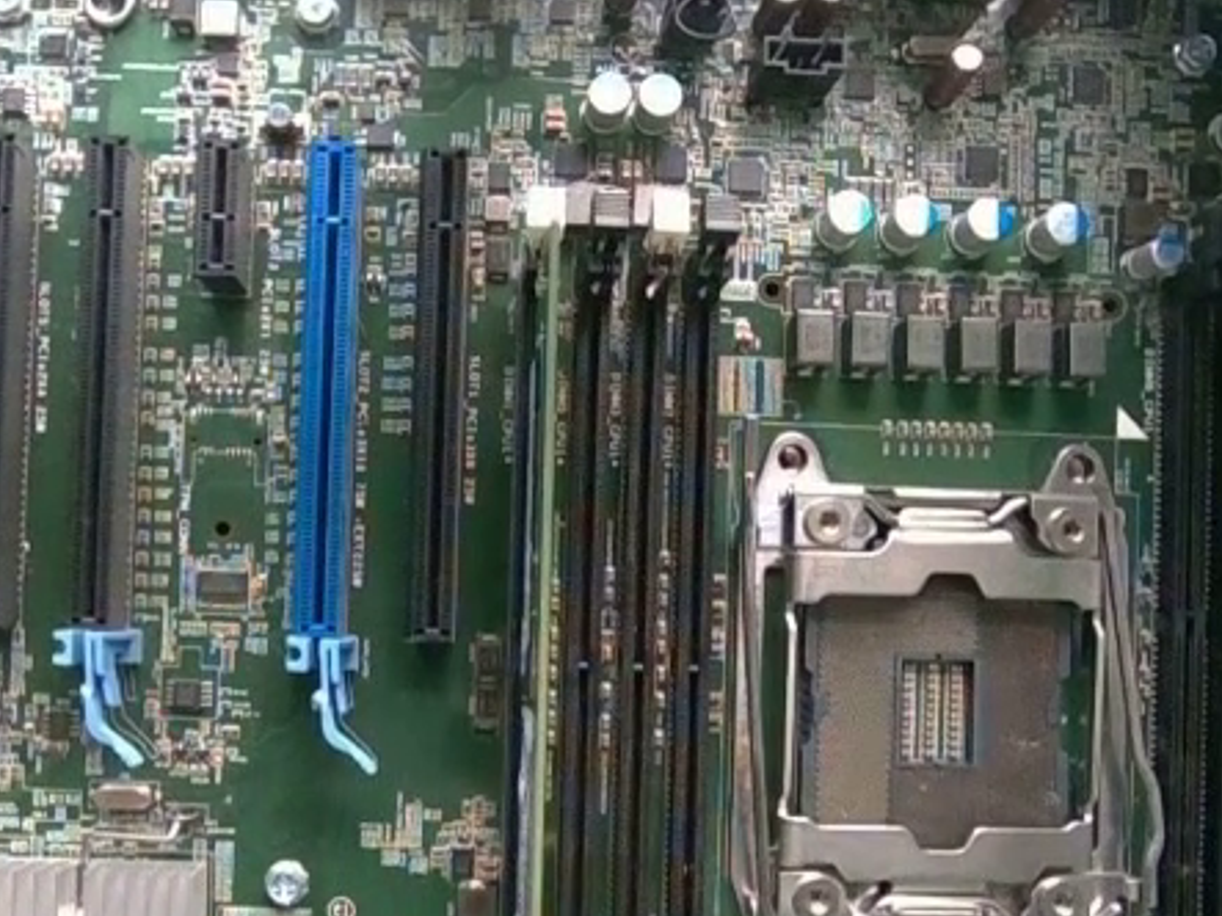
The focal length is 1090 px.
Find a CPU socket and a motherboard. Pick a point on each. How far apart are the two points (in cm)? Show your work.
CPU socket: pixel (939, 710), depth ≈ 20.6 cm
Motherboard: pixel (437, 481), depth ≈ 20.1 cm
Gap in the image plane ≈ 10.4 cm
Depth gap = 20.6 − 20.1 = 0.5 cm
Straight-line distance = √(gap in the image plane² + depth gap²) = √(10.4² + 0.5²) = 10.4 cm
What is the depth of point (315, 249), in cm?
19.6
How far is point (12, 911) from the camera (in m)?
0.191
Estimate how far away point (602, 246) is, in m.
0.194
